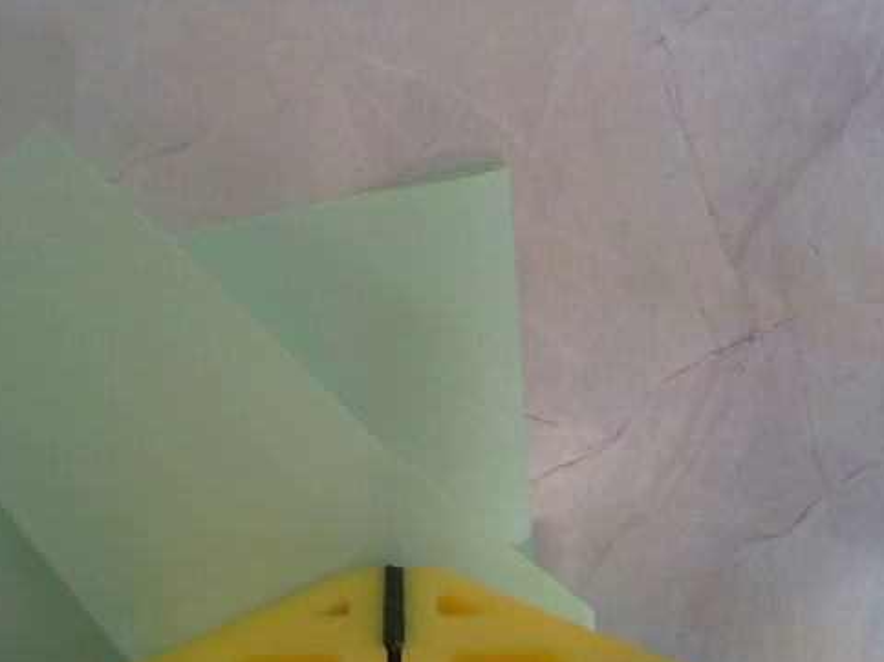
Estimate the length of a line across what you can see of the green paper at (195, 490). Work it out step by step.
Physical span ≈ 3.3 cm
Endpoints: (89, 612), (303, 369)
Span in the image = √((303 - 89)² + (612 - 369)²) = 324 px
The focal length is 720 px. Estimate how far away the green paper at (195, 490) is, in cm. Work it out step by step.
Depth = focal length × physical span / span in the image = 720 × 3.3 / 324 = 7.3 cm
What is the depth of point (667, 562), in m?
0.131
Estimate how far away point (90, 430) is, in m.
0.068
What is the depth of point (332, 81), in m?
0.075
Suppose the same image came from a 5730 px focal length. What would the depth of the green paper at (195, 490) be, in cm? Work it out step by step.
Depth = focal length × physical span / span in the image = 5730 × 3.3 / 324 = 58.4 cm
